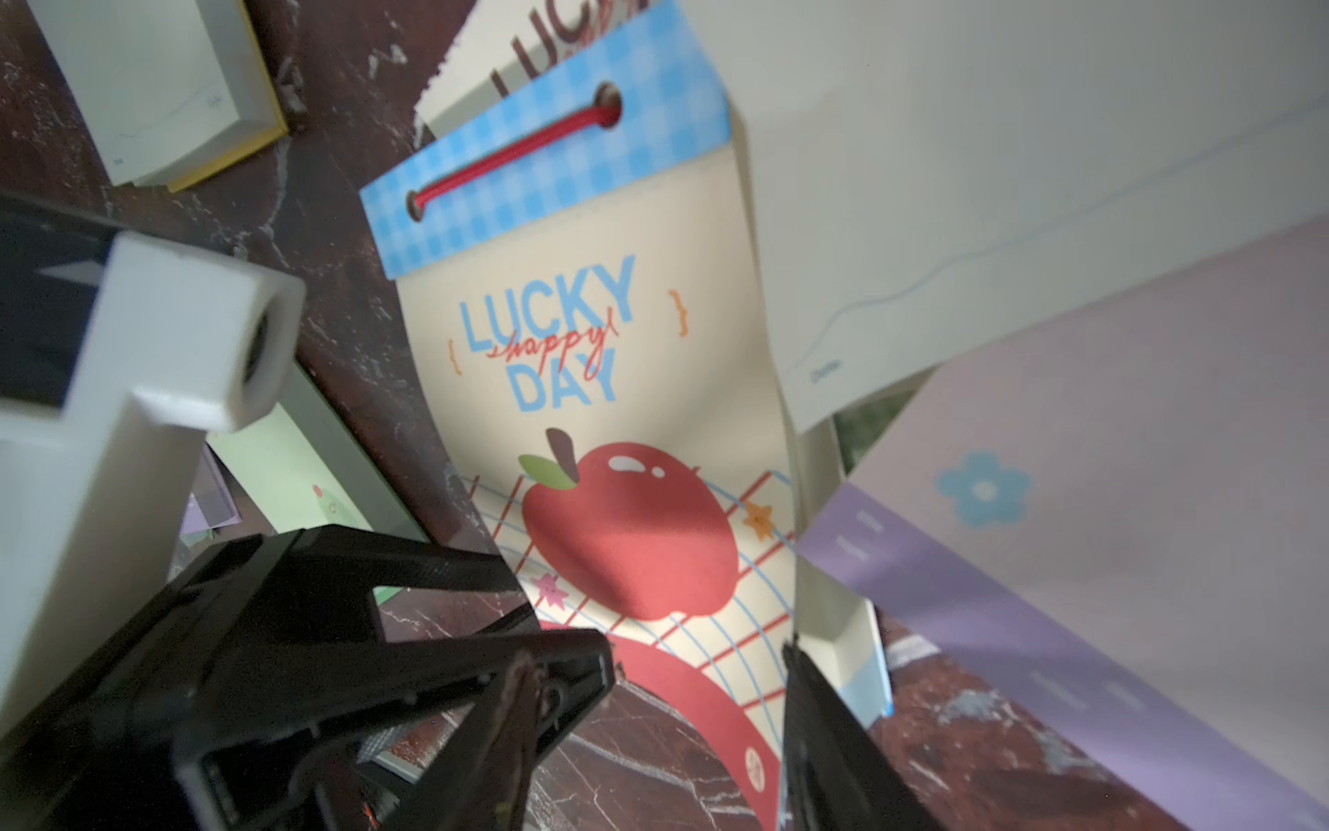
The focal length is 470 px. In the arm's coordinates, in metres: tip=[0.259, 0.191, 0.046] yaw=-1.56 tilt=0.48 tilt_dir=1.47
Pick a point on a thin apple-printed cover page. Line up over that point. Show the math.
Thin apple-printed cover page: at (588, 333)
Where the gripper would land: (699, 596)
Error right in the picture ≈ -0.030 m
Error up in the picture ≈ 0.057 m
Picture right, in the arm's axes = (cos(yaw), sin(yaw)) = (cos(-1.56), sin(-1.56)) = (0.011, -1.000)
Picture up, in the arm's axes = (-sin(yaw), cos(yaw)) = (1.000, 0.011)
Move = error right × picture right + error up × picture up = -0.030 × (0.011, -1.000) + 0.057 × (1.000, 0.011) = (0.057, 0.031) m
Goal = tip + move = (0.259, 0.191) + (0.057, 0.031) = (0.316, 0.222) m
Distance to move = √(0.057² + 0.031²) = 0.065 m
Lined up to begin with (within 0.02 m)? 0.065 ≥ 0.02, so no
